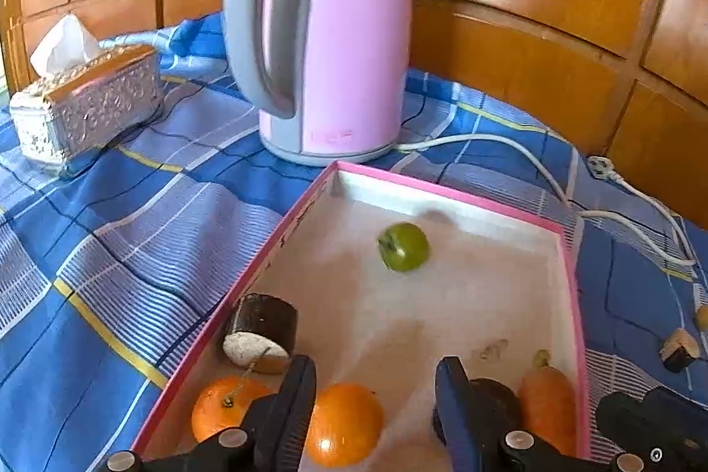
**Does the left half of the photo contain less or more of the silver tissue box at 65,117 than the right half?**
More

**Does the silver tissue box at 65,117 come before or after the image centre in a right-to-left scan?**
After

